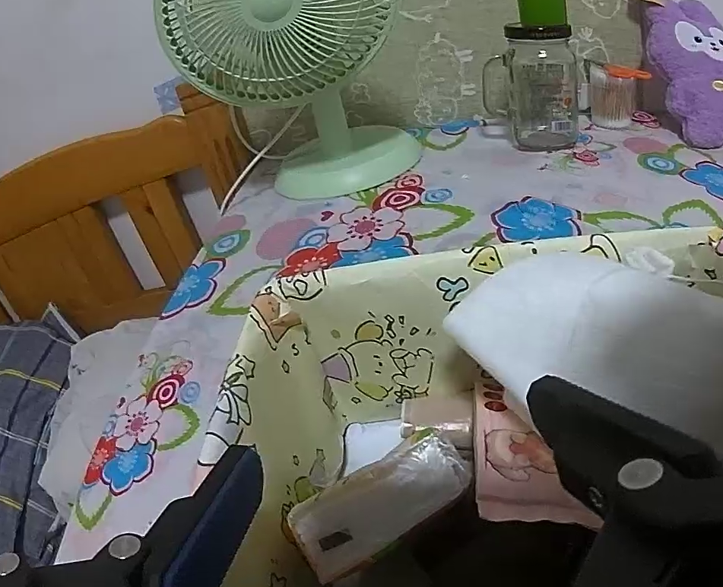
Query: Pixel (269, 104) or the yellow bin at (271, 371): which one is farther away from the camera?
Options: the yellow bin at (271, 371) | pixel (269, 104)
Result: pixel (269, 104)
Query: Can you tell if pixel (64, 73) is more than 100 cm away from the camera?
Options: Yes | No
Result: No
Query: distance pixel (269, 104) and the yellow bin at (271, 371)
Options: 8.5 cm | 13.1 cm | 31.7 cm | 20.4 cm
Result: 31.7 cm
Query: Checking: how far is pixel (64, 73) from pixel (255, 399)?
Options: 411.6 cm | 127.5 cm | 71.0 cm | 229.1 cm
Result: 71.0 cm
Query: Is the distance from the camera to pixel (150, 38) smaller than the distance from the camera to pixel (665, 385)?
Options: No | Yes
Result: No
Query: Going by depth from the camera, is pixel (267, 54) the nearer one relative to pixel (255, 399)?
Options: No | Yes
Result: No
